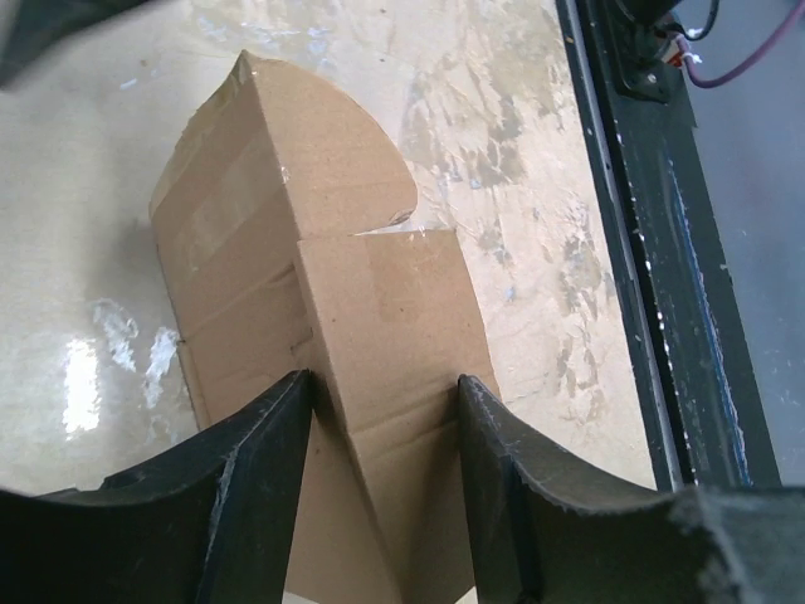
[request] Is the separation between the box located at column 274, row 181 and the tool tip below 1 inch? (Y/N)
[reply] N
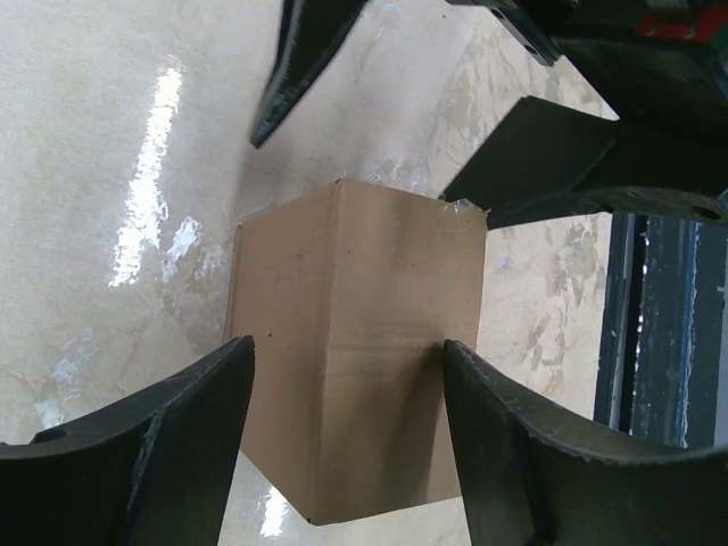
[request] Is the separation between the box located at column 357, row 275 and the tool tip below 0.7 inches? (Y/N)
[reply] N
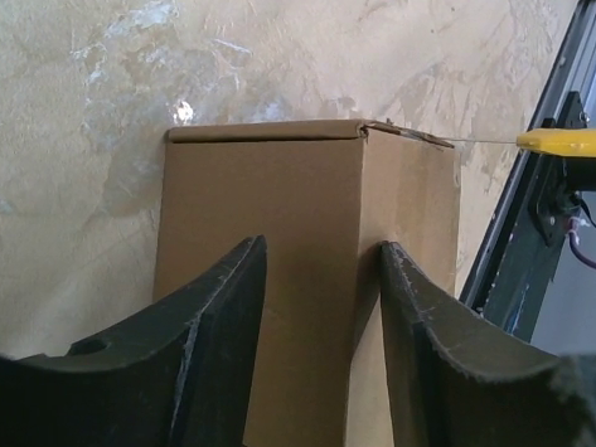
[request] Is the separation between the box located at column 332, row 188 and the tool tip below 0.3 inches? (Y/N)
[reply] N
